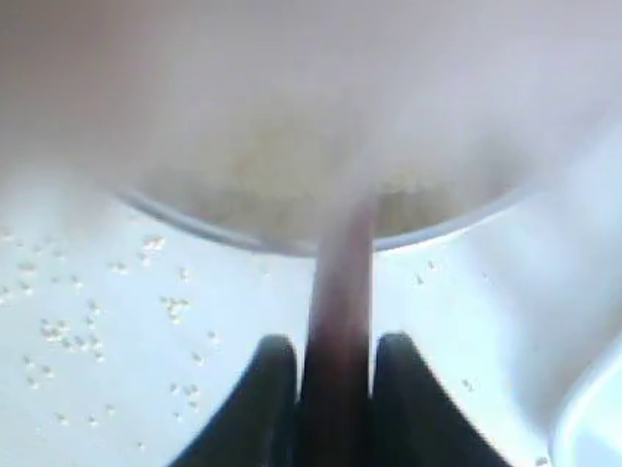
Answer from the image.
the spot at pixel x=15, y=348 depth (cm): 20
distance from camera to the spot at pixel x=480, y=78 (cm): 20
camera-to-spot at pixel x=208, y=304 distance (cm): 21
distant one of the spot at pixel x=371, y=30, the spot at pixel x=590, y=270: spot at pixel x=590, y=270
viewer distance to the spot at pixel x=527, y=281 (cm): 24
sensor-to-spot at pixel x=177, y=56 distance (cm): 18
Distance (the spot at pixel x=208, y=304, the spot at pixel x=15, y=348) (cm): 5
